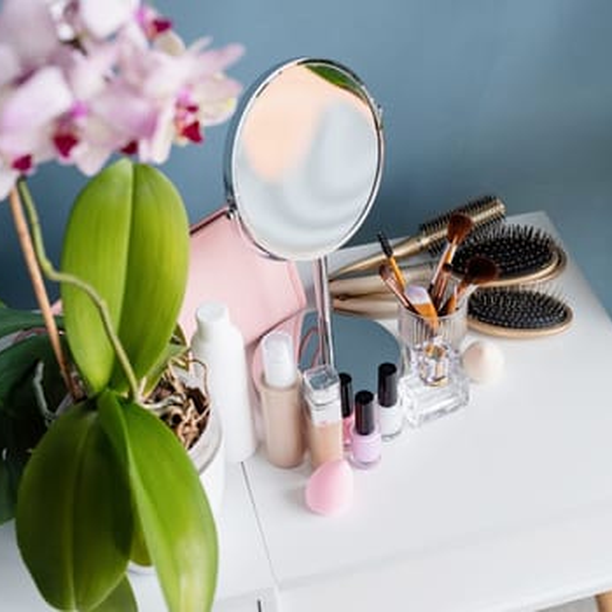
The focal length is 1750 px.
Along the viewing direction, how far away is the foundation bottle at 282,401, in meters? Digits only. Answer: 1.58
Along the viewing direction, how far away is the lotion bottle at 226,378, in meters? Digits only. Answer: 1.56
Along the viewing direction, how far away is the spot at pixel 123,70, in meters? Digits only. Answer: 1.17
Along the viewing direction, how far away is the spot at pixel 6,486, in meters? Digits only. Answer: 1.49
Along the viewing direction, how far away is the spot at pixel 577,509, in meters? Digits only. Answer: 1.60
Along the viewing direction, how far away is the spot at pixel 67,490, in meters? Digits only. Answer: 1.36
